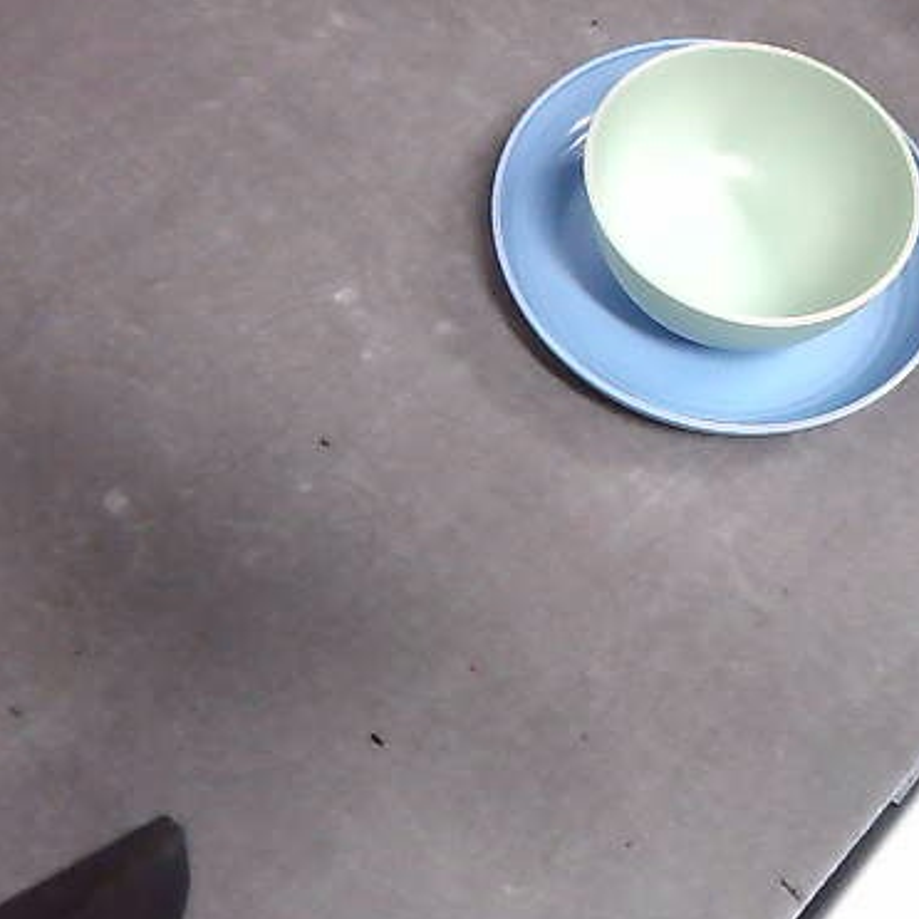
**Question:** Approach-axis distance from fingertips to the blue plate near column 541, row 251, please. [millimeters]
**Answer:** 393 millimeters

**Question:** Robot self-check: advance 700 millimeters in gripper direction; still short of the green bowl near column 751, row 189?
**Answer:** nope

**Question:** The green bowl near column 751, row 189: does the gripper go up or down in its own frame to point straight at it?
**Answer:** up

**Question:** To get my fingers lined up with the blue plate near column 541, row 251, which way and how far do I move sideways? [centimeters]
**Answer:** left by 3.0 centimeters

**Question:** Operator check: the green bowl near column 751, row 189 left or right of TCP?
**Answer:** right

